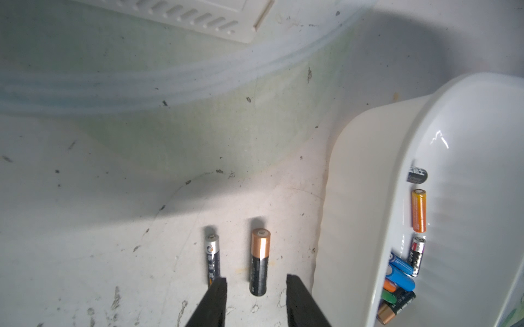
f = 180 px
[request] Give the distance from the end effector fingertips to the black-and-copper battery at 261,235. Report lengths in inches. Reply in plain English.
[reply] Straight-line range from the fingertips to the black-and-copper battery at 261,235: 1.6 in.
